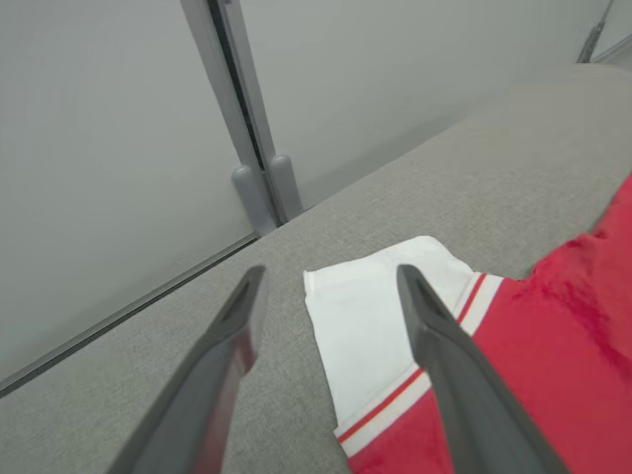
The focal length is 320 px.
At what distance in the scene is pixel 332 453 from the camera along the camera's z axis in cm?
18.4

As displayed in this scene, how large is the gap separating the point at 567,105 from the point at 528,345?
0.361 meters

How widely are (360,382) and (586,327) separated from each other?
16.2 centimetres

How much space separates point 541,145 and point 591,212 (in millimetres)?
107

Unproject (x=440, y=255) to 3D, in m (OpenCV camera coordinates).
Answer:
(0.102, 0.015, 0.258)

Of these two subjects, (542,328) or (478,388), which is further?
(542,328)

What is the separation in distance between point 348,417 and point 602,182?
0.329 meters

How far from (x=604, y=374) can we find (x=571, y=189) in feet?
0.601

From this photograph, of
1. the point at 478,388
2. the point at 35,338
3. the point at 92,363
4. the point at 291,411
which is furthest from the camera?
the point at 35,338

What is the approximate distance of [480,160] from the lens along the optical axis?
1.108 ft

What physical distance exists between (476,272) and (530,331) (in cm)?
5.8

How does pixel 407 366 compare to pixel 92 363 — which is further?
pixel 92 363

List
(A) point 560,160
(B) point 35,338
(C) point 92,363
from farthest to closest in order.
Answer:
(B) point 35,338 > (A) point 560,160 > (C) point 92,363

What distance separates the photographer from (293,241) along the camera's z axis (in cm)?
30.0

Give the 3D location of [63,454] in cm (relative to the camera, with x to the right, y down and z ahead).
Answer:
(-16.7, 14.3, 20.9)

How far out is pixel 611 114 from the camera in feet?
1.227

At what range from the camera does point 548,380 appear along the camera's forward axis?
0.189m

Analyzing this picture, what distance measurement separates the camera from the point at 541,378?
19.0 cm

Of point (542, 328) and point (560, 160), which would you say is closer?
point (542, 328)

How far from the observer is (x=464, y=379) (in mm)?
62

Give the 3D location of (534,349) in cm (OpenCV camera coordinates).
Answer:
(14.7, 7.6, 20.1)

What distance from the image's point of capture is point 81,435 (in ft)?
0.705

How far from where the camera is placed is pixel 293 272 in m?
0.275
